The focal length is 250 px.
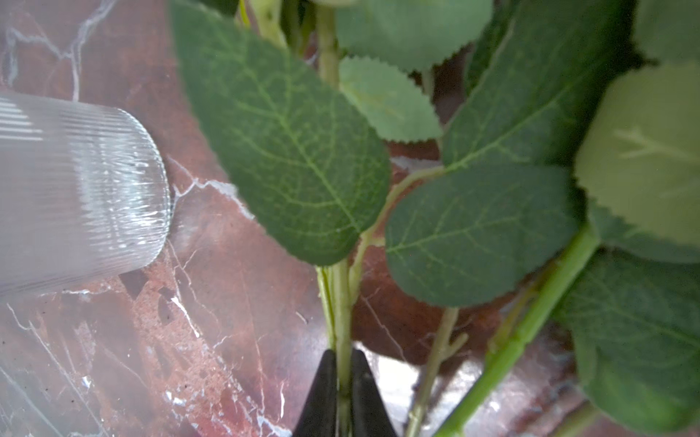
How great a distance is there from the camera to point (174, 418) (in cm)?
16.5

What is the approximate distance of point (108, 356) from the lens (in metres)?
0.19

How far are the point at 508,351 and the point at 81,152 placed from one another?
0.566 ft

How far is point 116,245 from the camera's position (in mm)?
118

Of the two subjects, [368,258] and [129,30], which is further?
[129,30]

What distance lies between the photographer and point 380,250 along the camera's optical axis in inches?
3.67

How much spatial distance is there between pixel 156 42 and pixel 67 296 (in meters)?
0.20

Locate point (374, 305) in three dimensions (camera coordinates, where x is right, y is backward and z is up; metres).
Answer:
(0.013, -0.098, -0.032)

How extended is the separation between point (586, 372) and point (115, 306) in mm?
247

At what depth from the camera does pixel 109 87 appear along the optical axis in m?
0.14

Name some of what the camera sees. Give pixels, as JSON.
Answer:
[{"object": "single green stem", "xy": [343, 302]}]

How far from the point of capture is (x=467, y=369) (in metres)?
0.09

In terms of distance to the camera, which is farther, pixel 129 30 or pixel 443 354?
pixel 129 30

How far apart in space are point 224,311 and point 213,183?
63mm

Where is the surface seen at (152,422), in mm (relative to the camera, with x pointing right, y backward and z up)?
(-136, -177, -137)

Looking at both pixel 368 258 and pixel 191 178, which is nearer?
pixel 368 258

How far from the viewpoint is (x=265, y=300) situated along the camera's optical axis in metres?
0.12

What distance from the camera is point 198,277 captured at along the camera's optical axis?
0.441 feet
